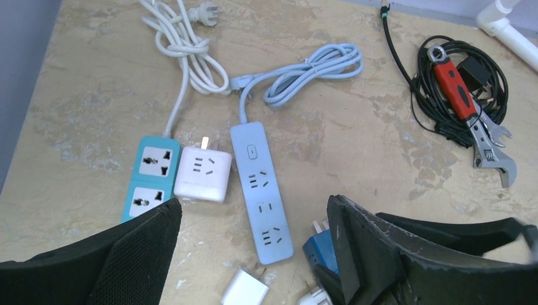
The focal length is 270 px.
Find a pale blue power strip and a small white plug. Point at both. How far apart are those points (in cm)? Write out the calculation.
Pale blue power strip: at (269, 228), depth ≈ 33.0 cm
Small white plug: at (202, 177), depth ≈ 30.4 cm
Gap in the image plane ≈ 9.8 cm
Depth gap = 33.0 − 30.4 = 2.6 cm
Straight-line distance = √(gap in the image plane² + depth gap²) = √(9.8² + 2.6²) = 10.1 cm
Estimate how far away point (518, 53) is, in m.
0.502
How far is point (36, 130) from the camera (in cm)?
34.1
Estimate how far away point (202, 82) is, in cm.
36.2
